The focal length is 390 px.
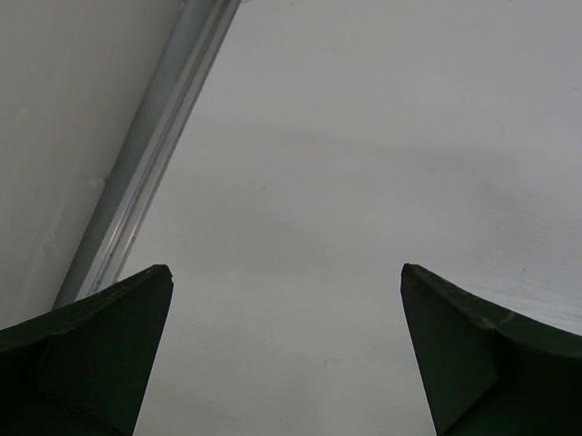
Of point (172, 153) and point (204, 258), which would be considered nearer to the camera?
point (204, 258)

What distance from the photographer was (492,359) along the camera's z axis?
7.8 cm

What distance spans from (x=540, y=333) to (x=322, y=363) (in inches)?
9.82

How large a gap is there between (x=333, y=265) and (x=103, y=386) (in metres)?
0.253

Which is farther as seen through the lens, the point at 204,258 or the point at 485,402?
the point at 204,258

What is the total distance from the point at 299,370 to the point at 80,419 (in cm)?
23.8

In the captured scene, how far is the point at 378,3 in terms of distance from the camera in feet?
1.458

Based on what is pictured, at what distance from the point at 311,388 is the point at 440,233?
0.169 meters

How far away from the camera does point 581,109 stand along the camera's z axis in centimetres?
36.4

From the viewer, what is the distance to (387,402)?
291 millimetres

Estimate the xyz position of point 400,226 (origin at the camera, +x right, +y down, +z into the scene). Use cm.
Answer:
(9.7, 0.8, 34.3)

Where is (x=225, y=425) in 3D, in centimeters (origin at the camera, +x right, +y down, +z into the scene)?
(-5.2, 16.2, 30.0)

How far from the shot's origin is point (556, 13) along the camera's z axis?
409mm

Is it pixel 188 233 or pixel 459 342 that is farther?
pixel 188 233

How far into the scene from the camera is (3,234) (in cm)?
33.4

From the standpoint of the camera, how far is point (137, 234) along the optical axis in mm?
377

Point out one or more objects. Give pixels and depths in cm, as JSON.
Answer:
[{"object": "side rail", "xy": [146, 175], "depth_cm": 42.1}]

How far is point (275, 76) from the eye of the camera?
1.390 feet
